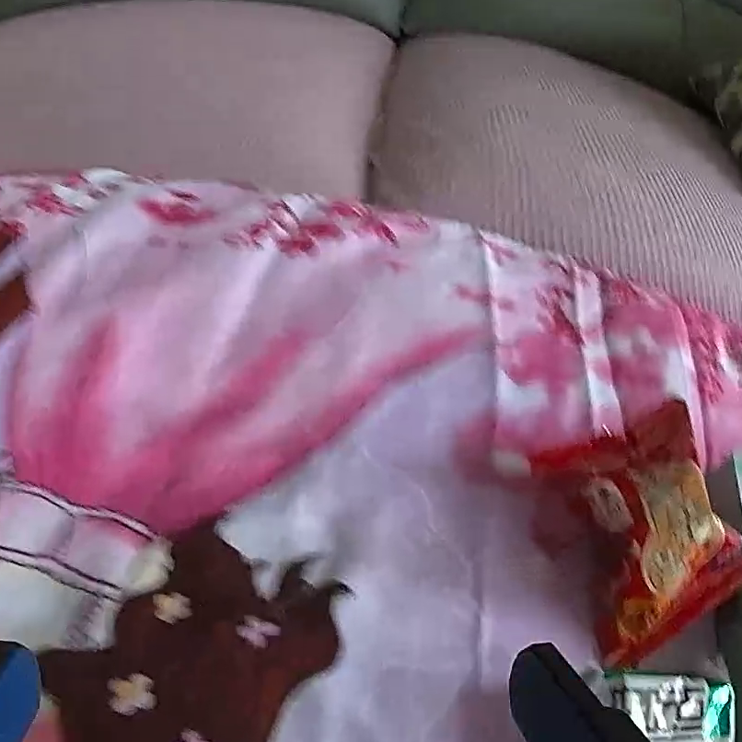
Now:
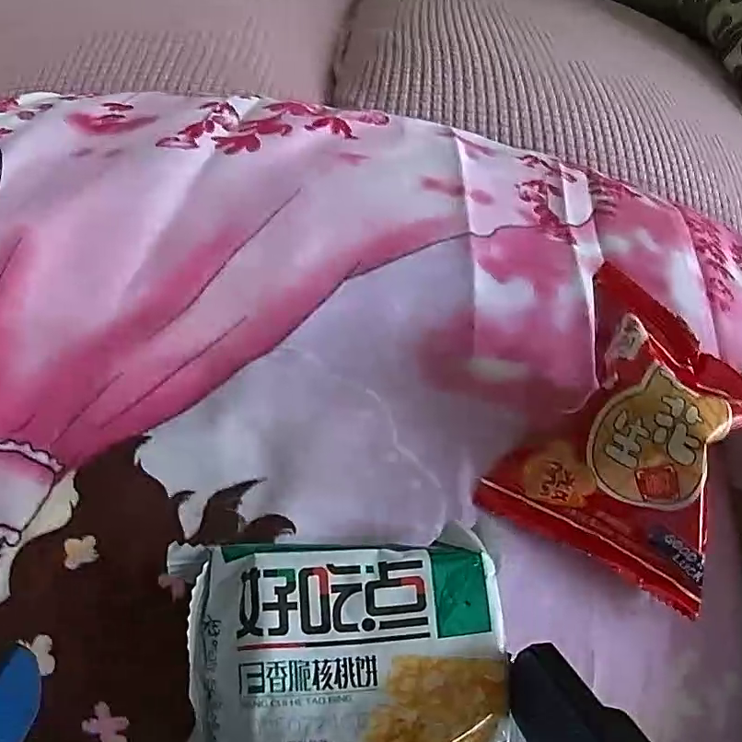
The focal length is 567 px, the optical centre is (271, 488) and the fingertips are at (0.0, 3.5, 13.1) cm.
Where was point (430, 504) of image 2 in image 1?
[460, 579]
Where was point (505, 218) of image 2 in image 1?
[526, 324]
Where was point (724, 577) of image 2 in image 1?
[700, 636]
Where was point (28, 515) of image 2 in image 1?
[128, 575]
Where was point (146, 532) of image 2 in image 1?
[228, 593]
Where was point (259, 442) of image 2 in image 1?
[324, 522]
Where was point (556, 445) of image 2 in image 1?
[564, 529]
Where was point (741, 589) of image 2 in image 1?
[713, 645]
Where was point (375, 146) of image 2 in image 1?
[415, 253]
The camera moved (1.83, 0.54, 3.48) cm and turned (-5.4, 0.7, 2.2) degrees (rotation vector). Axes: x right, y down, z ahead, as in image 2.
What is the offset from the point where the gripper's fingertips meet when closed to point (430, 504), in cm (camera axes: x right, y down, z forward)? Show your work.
Same point in image 1: (460, 579)
Lens distortion: too large to triangulate
Depth by eye ≈ 14.8 cm
Right of the camera ≈ 4.3 cm
Down from the camera ≈ 0.4 cm
From the fingertips = (right, down, depth) − fingertips = (4.3, 0.4, 14.8) − (0.0, 3.5, 13.1) = (4.3, -3.1, 1.7) cm
If I closed now, would that point be between the fingertips? no
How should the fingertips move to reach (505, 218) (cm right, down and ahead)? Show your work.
Same point in image 1: (526, 324)
Lens distortion: too large to triangulate
Depth by eye ≈ 19.7 cm
Right of the camera ≈ 9.5 cm
Down from the camera ≈ -11.0 cm
From the fingertips = (right, down, depth) − fingertips = (9.5, -11.0, 19.7) − (0.0, 3.5, 13.1) = (9.5, -14.5, 6.6) cm
If I closed now, would that point be between the fingertips? no
